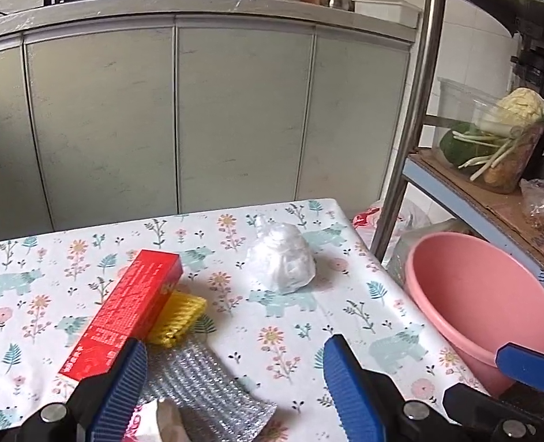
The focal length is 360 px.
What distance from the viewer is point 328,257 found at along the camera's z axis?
15.43 inches

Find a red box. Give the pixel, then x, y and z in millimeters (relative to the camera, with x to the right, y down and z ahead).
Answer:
(125,316), at (-107, 69, 239)

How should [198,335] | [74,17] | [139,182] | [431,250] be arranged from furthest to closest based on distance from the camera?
[139,182]
[74,17]
[431,250]
[198,335]

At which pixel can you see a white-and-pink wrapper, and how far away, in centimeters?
(157,429), 16.0 centimeters

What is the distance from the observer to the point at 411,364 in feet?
0.902

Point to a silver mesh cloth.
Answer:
(205, 404)

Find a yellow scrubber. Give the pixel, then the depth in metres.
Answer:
[179,319], 0.263 metres

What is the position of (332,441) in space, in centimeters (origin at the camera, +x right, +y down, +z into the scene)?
(4.6, 15.1, 21.2)

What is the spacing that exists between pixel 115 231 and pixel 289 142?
0.788 m

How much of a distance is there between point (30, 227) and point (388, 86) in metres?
1.215

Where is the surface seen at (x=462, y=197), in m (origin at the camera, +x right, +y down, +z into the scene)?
(0.315, -0.045, 0.528)

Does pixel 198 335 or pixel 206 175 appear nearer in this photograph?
pixel 198 335

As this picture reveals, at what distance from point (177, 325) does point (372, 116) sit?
1.064 m

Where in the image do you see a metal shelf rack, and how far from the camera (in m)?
(529, 218), 0.447 m

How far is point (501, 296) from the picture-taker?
0.431 metres

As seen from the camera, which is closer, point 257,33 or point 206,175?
point 257,33

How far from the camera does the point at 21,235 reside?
2.885 ft

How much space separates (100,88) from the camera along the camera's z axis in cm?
78.7

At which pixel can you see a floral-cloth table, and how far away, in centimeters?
(298, 322), 30.8 centimeters

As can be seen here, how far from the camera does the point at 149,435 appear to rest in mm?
157

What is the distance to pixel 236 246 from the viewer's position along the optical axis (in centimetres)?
38.7

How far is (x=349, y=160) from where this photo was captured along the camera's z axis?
1201 mm
